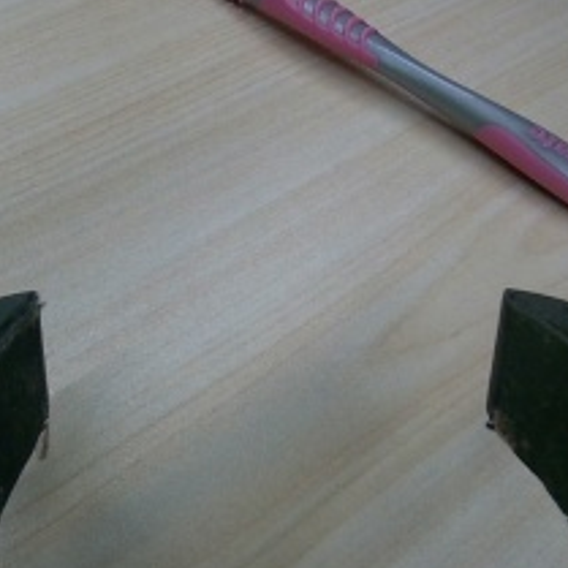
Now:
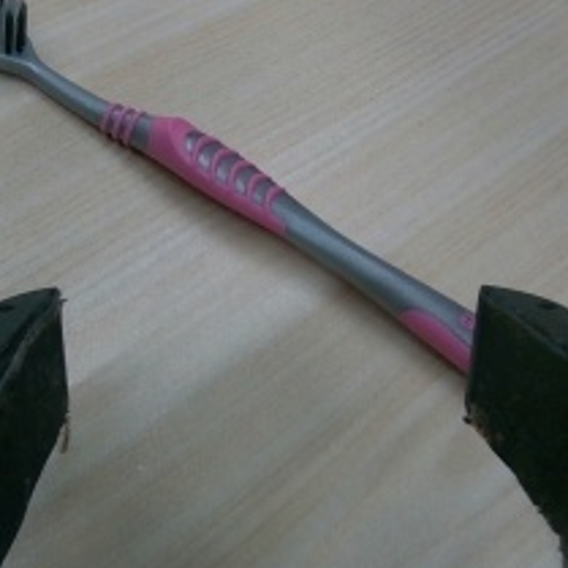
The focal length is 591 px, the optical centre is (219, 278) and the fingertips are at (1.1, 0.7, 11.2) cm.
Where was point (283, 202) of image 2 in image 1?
[376, 39]
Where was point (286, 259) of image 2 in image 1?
[373, 94]
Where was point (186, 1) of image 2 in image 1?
out of view
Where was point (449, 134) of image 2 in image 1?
[511, 11]
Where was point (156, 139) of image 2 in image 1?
out of view
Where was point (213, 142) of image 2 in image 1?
out of view
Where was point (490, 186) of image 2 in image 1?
[548, 51]
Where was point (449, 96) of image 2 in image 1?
out of view
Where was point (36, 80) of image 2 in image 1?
out of view
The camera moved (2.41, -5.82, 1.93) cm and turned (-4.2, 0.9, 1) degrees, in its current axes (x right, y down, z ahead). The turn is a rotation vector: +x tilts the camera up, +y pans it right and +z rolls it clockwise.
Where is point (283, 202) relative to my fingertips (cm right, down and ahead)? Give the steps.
Same point in image 1: (376, 39)
Lens distortion: small
With the camera's turn undone = (376, 39) rotated by (4.2, -0.9, -1) degrees = (366, -15)
Parallax in y = -15 - 202 = -217 px
Pixels from centre = -15 - 278 = -293 px
Depth = (focal length × move down - pixels from centre × move ahead) / parallax = (591 × (-5.82) - (-293) × 1.93) / (-217) = (-3439.62 - (-565.49)) / (-217) = -2874.13 / (-217) = 13.2 cm
Right of the camera = (x - centre x) × depth / focal length = (283 - 219) × 13.2 / 591 = 1.4 cm
Down from the camera = (y - centre y) × depth / focal length = (202 - 278) × 13.2 / 591 = -1.7 cm
Offset = (right, down, depth) - fingertips = (1.4, -1.7, 13.2) - (1.1, 0.7, 11.2) = (0.3, -2.4, 2.0) cm
If I closed now, would that point be between the fingertips? no
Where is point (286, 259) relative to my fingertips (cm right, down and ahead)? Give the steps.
Same point in image 1: (373, 94)
Lens distortion: small
With the camera's turn undone = (373, 94) rotated by (4.2, -0.9, -1) degrees = (363, 43)
Parallax in y = 43 - 259 = -216 px
Pixels from centre = 43 - 278 = -235 px
Depth = (focal length × move down - pixels from centre × move ahead) / parallax = (591 × (-5.82) - (-235) × 1.93) / (-216) = (-3439.62 - (-453.55)) / (-216) = -2986.07 / (-216) = 13.8 cm
Right of the camera = (x - centre x) × depth / focal length = (286 - 219) × 13.8 / 591 = 1.6 cm
Down from the camera = (y - centre y) × depth / focal length = (259 - 278) × 13.8 / 591 = -0.4 cm
Offset = (right, down, depth) - fingertips = (1.6, -0.4, 13.8) - (1.1, 0.7, 11.2) = (0.5, -1.1, 2.6) cm
If I closed now, would that point be between the fingertips? no
